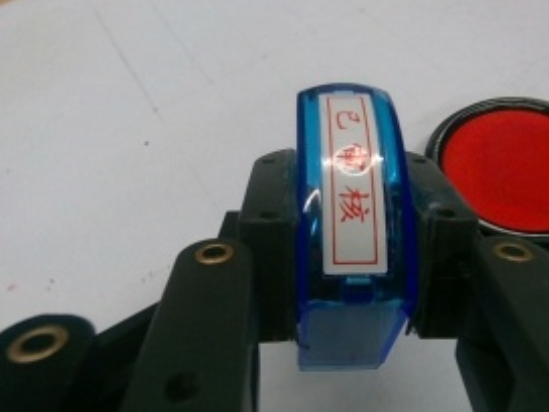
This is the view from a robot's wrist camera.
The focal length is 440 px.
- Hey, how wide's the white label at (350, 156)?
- Probably around 0.012 m.
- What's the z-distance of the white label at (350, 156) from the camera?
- It's about 0.094 m away.
